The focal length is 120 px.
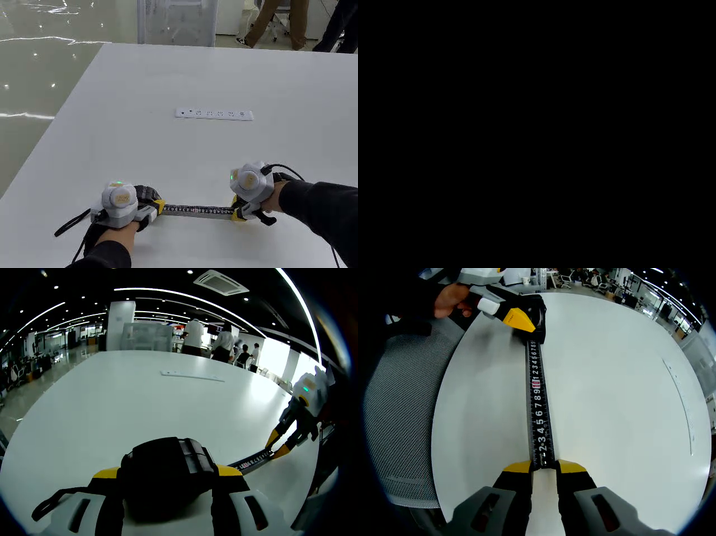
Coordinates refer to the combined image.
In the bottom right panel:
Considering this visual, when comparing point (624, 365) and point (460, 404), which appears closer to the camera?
point (460, 404)

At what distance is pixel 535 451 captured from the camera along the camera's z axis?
4.60 inches

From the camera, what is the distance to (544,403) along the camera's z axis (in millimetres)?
140

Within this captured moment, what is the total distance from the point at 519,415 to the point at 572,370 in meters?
0.103

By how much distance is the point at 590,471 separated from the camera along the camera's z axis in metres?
0.121

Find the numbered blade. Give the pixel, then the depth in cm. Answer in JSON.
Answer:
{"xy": [537, 396], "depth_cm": 14.0}

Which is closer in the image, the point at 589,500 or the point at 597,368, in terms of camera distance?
the point at 589,500

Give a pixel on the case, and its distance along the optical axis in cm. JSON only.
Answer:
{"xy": [537, 319], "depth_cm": 15.3}

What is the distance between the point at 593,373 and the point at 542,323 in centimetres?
11.7

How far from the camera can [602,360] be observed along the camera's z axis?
18.3cm

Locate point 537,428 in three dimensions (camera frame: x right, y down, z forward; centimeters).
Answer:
(-0.4, 2.6, 12.9)

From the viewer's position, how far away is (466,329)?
25.2 centimetres

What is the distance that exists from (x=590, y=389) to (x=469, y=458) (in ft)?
0.646

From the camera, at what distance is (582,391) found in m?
0.160

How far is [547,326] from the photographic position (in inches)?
8.75

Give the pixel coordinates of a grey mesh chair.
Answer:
[403,408]

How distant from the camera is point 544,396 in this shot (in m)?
0.140

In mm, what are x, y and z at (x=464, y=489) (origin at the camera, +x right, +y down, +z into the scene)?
(-109, 121, 109)

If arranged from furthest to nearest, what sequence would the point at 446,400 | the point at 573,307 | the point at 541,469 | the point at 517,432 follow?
the point at 573,307 → the point at 446,400 → the point at 517,432 → the point at 541,469

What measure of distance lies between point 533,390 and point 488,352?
0.139 m
